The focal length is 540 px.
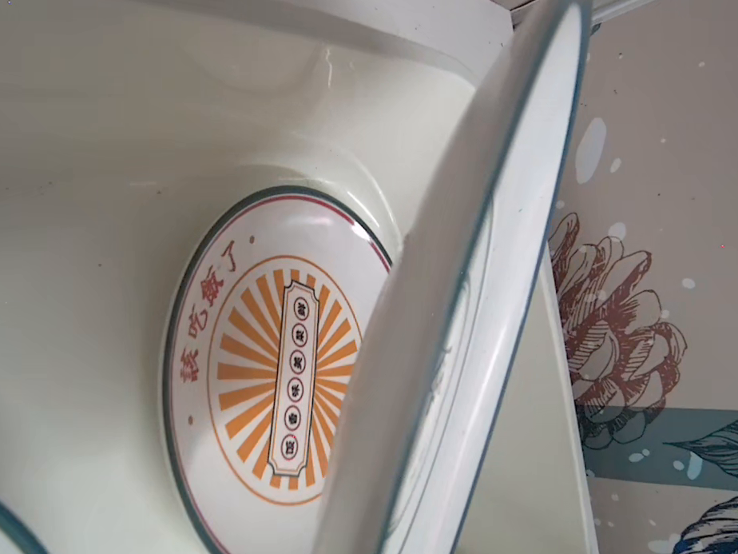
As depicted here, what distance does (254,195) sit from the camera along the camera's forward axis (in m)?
0.241

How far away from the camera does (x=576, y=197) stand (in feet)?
2.184

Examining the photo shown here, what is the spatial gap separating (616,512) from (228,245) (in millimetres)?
646

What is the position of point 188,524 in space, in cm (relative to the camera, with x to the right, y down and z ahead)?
(-7.3, 9.2, 20.2)

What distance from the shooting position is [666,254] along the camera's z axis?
61.9cm

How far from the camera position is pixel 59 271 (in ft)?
0.573

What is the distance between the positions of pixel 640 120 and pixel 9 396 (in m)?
0.635

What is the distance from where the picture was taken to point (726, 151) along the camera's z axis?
1.904ft

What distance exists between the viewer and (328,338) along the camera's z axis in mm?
279

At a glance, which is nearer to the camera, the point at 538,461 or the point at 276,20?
the point at 276,20

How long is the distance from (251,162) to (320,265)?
6.3cm

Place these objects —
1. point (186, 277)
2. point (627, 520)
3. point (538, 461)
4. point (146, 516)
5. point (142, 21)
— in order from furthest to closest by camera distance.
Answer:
point (627, 520)
point (538, 461)
point (186, 277)
point (146, 516)
point (142, 21)

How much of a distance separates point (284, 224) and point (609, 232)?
0.497 meters

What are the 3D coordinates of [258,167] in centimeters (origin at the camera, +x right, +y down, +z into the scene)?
(-5.1, -4.6, 24.2)

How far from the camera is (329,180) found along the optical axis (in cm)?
28.5

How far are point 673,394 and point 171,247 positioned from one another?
0.601m

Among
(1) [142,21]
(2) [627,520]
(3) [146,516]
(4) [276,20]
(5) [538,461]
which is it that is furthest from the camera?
(2) [627,520]

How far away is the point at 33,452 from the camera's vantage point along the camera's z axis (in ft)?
0.525

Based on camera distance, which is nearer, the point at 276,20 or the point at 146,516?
the point at 276,20

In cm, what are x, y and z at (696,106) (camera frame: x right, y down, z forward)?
(31.6, -15.4, 59.0)

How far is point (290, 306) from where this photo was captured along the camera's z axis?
25.9 cm

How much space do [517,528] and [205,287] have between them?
9.45 inches

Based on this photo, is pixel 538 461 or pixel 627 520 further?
pixel 627 520
